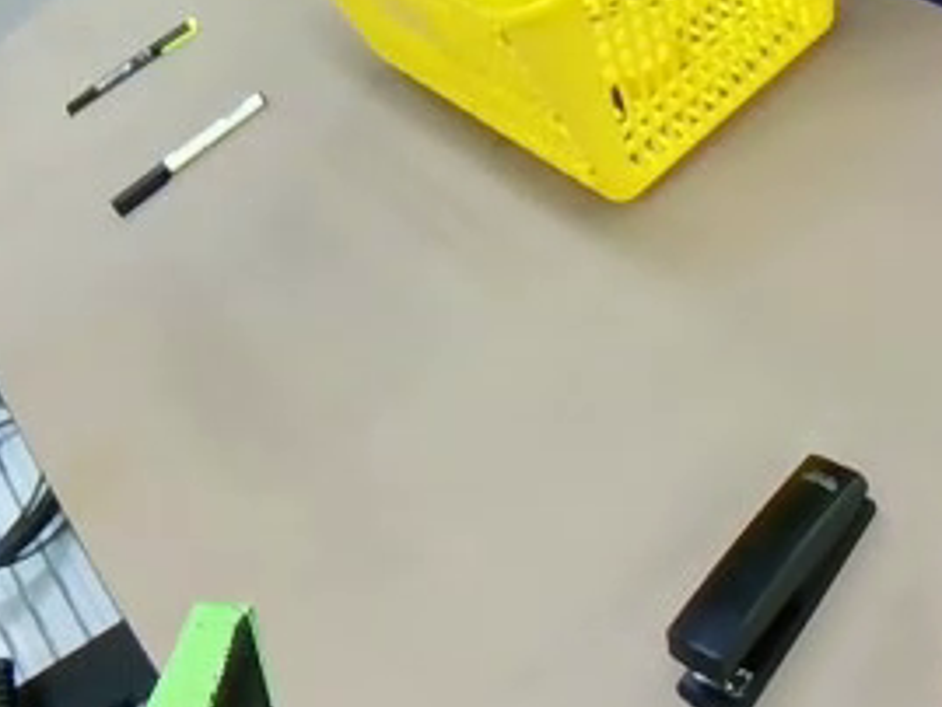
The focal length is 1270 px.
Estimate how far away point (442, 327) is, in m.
0.710
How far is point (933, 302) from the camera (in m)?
0.622
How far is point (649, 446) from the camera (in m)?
0.616
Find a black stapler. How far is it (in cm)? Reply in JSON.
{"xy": [730, 638], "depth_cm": 48.6}
